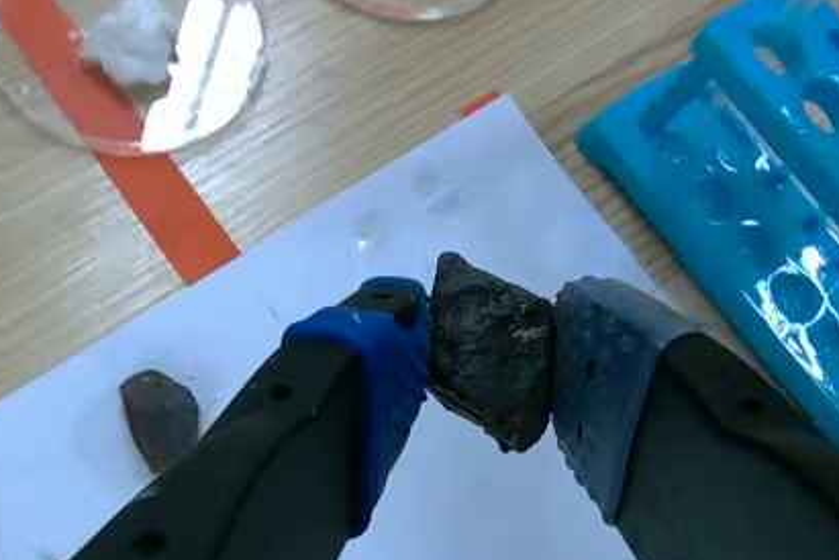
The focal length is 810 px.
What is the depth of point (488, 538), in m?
0.24
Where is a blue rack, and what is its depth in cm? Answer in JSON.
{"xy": [799, 234], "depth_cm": 28.8}
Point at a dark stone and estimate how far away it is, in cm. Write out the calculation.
Location: (490, 330)
Edges: (486, 432), (495, 277)
Size in the image = sqrt((495 - 486)^2 + (432 - 277)^2) = 155 px
Real size: about 2.9 cm
Distance = focal length * real size / size in the image = 810 * 2.9 / 155 = 15.2 cm
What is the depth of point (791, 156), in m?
0.23
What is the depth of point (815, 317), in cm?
28.0
